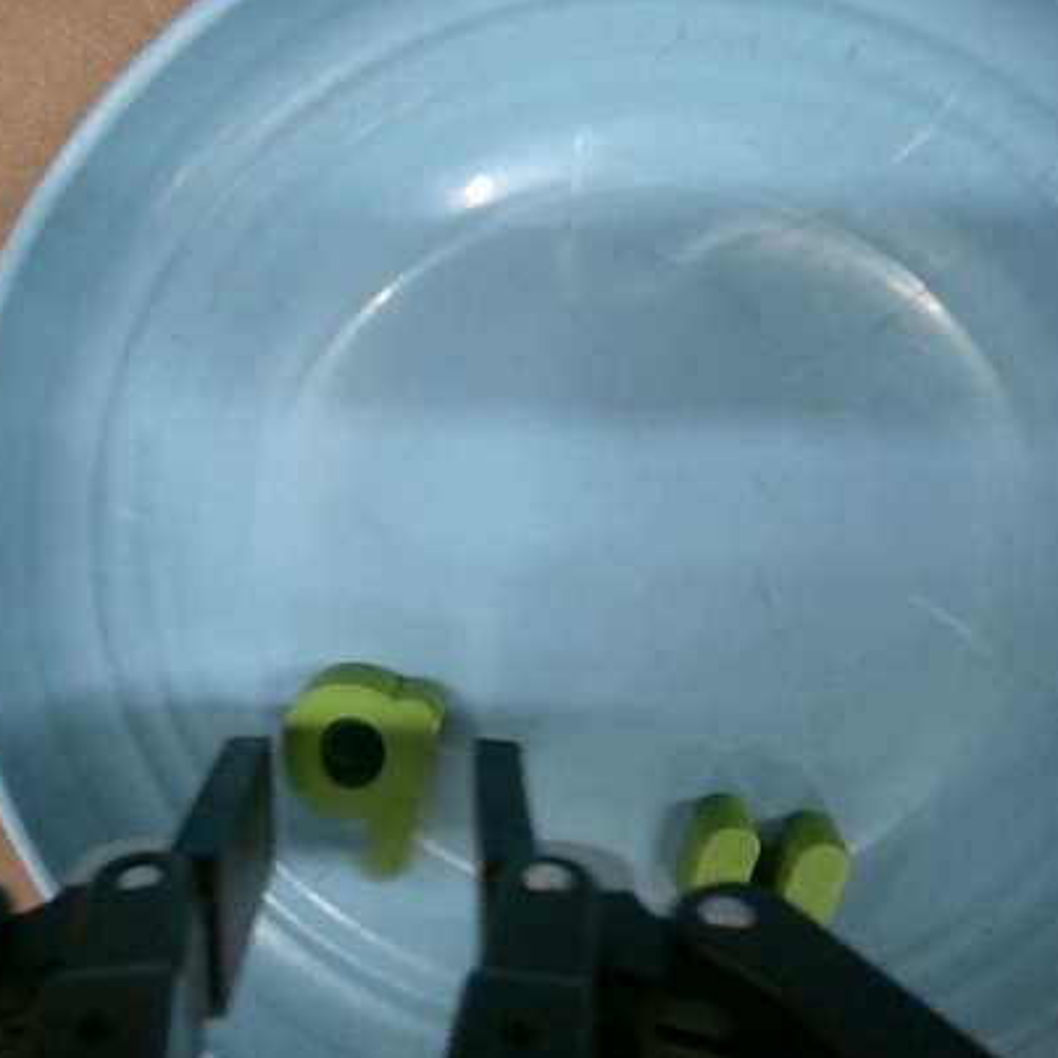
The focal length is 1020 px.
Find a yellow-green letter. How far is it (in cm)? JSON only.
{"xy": [364, 751], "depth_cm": 16.1}
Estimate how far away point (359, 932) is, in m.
0.173
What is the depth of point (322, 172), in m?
0.143
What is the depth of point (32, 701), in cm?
15.4
